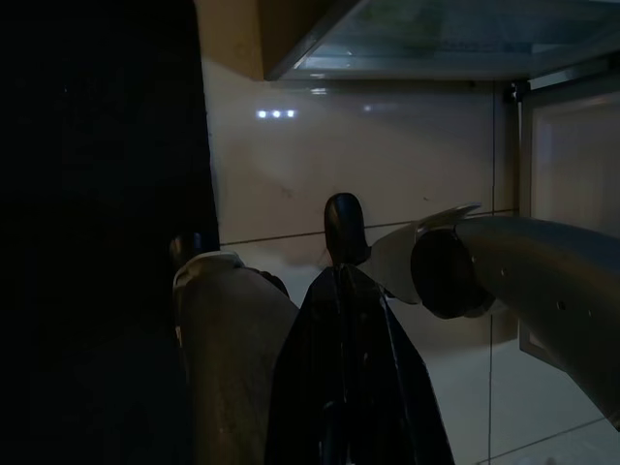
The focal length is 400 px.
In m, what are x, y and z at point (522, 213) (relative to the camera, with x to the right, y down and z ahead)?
(0.377, -0.032, 0.708)

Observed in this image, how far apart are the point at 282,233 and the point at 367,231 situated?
0.489 feet

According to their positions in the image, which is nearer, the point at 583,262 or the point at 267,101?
the point at 583,262

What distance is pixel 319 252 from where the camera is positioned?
65.6 centimetres

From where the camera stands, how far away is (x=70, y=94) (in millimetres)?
515

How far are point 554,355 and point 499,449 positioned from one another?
0.764 meters

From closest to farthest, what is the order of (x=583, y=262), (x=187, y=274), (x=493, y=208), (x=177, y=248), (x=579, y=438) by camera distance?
1. (x=583, y=262)
2. (x=187, y=274)
3. (x=177, y=248)
4. (x=493, y=208)
5. (x=579, y=438)

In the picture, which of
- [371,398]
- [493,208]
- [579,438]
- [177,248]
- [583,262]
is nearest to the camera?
[371,398]

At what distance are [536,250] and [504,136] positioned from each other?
0.565 meters

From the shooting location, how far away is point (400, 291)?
389mm

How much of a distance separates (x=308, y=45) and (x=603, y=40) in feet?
1.226

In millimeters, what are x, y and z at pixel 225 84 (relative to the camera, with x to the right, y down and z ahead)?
(-130, -216, 580)

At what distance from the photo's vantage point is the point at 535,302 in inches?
9.14

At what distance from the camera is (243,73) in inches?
23.05

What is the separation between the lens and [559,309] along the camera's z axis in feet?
0.695

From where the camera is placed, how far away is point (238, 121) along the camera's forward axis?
59.3cm

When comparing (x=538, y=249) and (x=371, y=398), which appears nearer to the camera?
(x=371, y=398)

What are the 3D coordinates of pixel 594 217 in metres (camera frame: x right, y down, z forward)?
(0.407, -0.020, 0.569)

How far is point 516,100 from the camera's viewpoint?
26.85 inches

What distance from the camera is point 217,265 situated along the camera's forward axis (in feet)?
1.000

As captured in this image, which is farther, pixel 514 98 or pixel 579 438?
pixel 579 438

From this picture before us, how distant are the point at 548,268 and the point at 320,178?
45.4cm

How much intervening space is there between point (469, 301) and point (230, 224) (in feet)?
1.303
